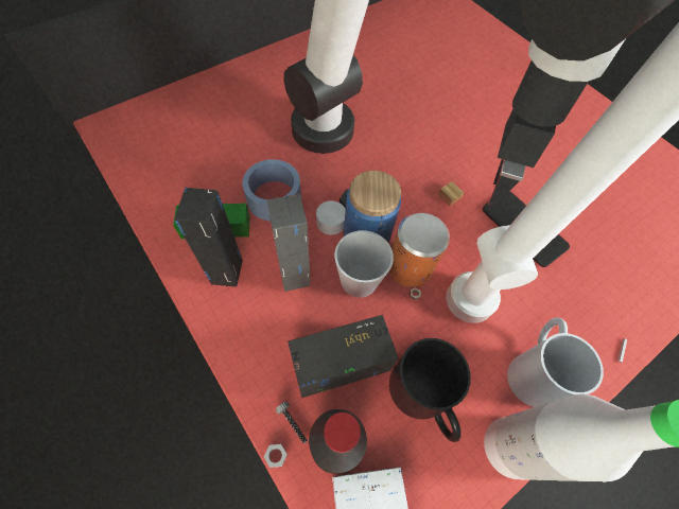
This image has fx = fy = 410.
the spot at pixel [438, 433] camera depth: 0.556 metres
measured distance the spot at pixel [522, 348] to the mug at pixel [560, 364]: 0.054 metres
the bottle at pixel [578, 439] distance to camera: 0.365 metres
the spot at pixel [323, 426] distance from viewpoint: 0.396 metres
